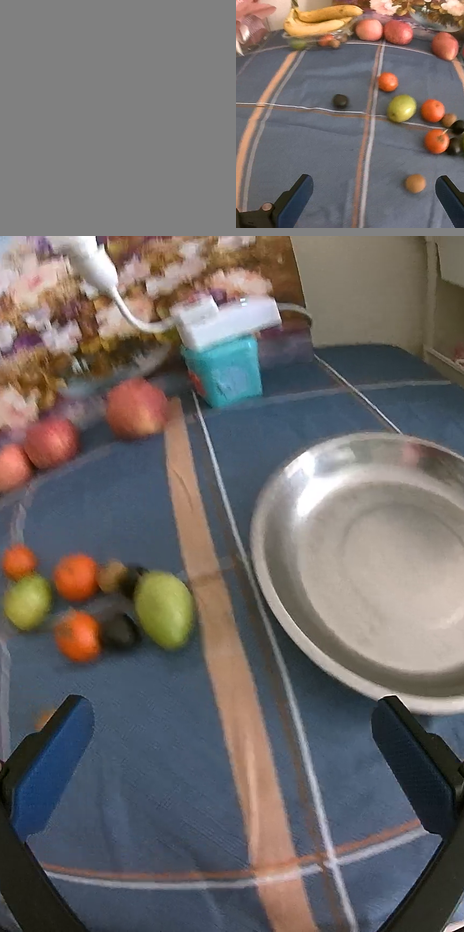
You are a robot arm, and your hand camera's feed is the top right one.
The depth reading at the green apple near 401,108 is 0.211 m.
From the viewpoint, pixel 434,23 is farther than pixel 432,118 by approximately 0.119 m.
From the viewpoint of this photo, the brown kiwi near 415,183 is 0.160 m away.
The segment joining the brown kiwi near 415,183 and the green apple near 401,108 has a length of 0.110 m.
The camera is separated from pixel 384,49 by 0.338 m.
